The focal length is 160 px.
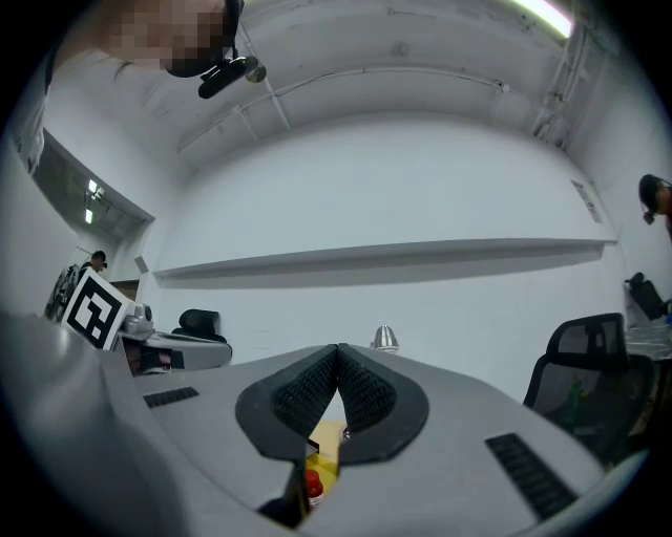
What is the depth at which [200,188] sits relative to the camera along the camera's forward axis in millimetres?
1482

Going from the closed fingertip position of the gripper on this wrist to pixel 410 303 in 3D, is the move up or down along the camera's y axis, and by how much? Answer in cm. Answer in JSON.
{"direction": "down", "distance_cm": 14.3}

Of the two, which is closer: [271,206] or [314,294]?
[314,294]

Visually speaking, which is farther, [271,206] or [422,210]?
[271,206]

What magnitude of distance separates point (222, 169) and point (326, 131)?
131.2cm

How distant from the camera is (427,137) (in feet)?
3.314

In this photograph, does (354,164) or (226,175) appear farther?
(226,175)

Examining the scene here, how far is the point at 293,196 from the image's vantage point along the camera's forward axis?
3.288 feet

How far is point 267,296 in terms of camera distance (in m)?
0.948

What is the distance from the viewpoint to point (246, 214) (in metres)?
1.046

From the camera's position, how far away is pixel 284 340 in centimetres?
83.6

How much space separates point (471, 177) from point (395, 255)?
31.48 inches

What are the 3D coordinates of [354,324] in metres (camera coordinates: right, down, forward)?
(0.090, 0.305, 0.798)

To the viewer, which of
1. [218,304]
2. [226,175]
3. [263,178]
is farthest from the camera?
[226,175]

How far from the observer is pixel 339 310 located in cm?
83.7

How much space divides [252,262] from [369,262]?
740 millimetres

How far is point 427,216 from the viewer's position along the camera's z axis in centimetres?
76.0

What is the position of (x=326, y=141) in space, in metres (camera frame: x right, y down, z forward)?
(-0.101, -1.131, 1.206)

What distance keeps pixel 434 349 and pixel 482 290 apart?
445 mm

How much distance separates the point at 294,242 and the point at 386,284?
55.9cm

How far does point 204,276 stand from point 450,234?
70.95 inches

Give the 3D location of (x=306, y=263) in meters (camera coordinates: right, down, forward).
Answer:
(-0.192, -0.017, 0.967)

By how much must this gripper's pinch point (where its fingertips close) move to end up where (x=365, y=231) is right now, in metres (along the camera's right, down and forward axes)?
(0.155, -0.235, 0.691)

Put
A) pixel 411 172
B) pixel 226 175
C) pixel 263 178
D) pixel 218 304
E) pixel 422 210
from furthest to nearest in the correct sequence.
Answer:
pixel 226 175 → pixel 263 178 → pixel 218 304 → pixel 411 172 → pixel 422 210

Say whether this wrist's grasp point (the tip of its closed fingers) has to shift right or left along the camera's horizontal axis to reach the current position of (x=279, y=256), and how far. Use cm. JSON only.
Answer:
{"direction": "left", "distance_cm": 32.2}

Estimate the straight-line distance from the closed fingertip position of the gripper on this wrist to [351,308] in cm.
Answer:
74.8

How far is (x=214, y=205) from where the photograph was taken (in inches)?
48.01
